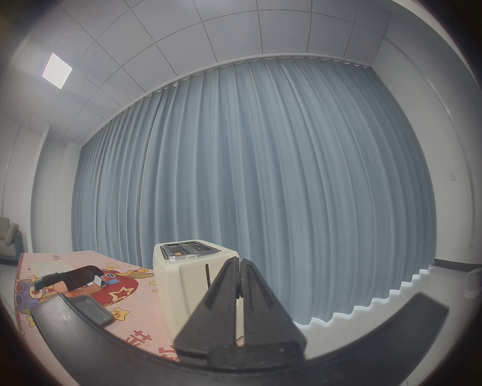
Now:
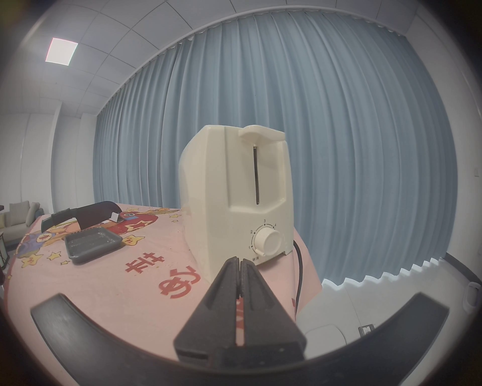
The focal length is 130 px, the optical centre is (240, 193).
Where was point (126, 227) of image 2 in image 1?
[111, 295]
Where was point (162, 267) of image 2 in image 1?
[151, 345]
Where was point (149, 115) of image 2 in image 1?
[131, 160]
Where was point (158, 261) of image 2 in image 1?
[147, 339]
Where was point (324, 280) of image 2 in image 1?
[312, 318]
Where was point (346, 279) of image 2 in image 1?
[334, 314]
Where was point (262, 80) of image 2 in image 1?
[237, 134]
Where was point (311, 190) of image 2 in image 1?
[287, 237]
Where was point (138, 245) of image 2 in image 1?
[127, 321]
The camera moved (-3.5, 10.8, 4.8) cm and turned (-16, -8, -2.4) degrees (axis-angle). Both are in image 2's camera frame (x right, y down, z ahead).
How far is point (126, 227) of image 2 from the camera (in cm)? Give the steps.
Match in image 1: (111, 295)
Lens distortion: too large to triangulate
Depth by eye ~ 27.2 cm
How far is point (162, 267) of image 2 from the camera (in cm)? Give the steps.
Match in image 1: (151, 345)
Lens distortion: too large to triangulate
Depth by eye ~ 13.8 cm
